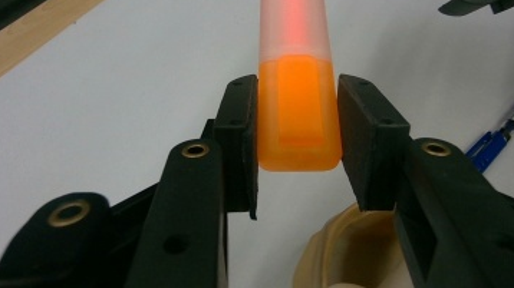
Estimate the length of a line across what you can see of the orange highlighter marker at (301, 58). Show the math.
Physical size ≈ 2.3 cm
Edges: (260, 58), (330, 58)
Size in pixels = 330 - 260 = 70 px
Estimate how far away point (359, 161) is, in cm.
8.3
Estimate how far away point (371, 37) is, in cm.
29.6
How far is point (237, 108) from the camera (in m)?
0.085
